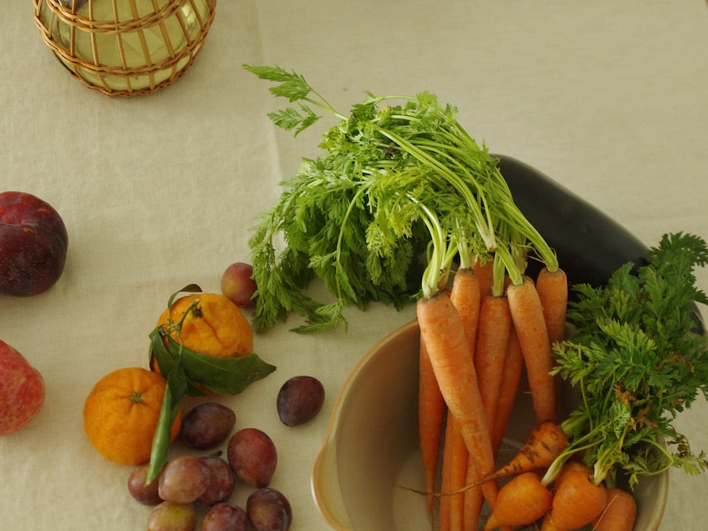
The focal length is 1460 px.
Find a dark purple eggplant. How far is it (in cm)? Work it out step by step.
Position in the image: (571, 226)
Opposite edges: (497, 157), (641, 265)
Size in pixels = sqrt((641 - 497)^2 + (265 - 157)^2) = 180 px
Actual size: about 12.8 cm
Depth = focal length * actual size / size in pixels = 1460 * 12.8 / 180 = 103.8 cm
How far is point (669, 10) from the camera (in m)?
1.26
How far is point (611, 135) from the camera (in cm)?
119.8
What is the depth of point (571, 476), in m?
0.95
